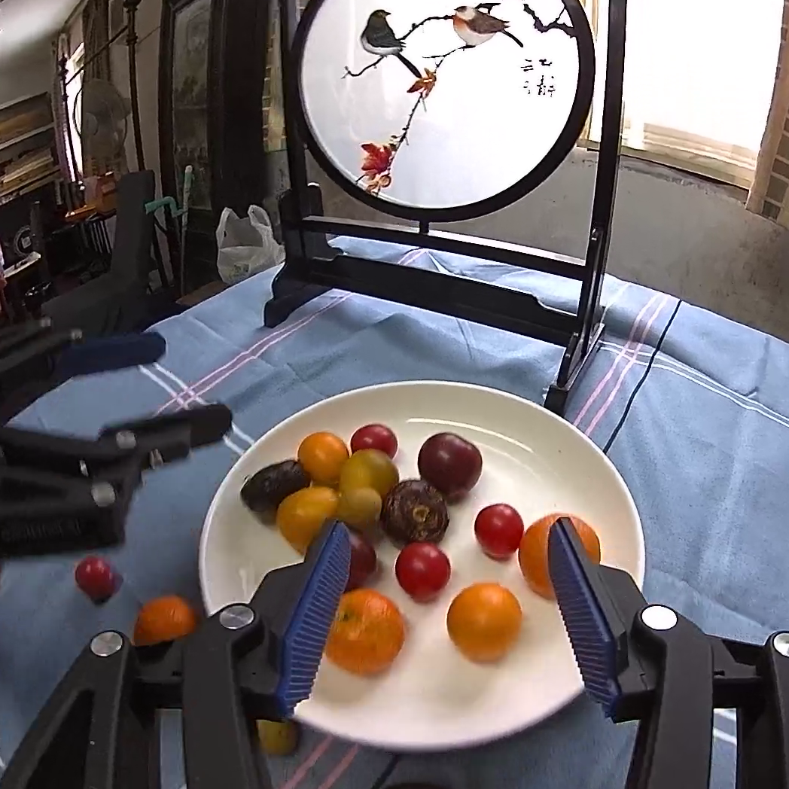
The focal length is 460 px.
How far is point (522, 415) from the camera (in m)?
0.331
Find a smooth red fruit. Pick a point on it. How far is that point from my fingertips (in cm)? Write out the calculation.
Where the fingertips would meet: at (454, 538), depth ≈ 12.9 cm
Smooth red fruit: at (424, 569), depth ≈ 23.2 cm
Ahead = object depth - fingertip depth = 23.2 - 12.9 = 10.3 cm
Right of the fingertips ≈ -1.5 cm
Down from the fingertips ≈ 4.6 cm
Total distance = sqrt(ahead^2 + right^2 + down^2) = sqrt(10.3^2 + (-1.5)^2 + 4.6^2) = 11.4 cm
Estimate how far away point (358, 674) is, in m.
0.205
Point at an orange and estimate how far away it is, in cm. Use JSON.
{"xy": [365, 641], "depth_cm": 19.3}
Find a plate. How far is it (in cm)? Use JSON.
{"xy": [437, 702], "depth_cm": 19.4}
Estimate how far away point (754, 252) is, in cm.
80.6
